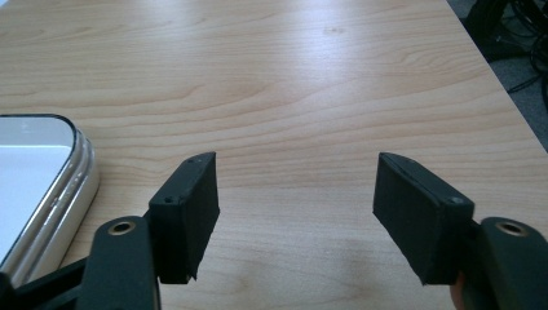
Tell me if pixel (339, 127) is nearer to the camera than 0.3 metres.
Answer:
Yes
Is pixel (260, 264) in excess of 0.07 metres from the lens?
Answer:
Yes
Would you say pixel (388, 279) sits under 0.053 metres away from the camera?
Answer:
No
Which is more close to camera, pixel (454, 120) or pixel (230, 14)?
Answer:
Pixel (454, 120)
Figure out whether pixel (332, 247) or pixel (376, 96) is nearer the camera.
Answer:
Pixel (332, 247)
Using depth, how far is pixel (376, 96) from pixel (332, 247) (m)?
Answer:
0.104 metres
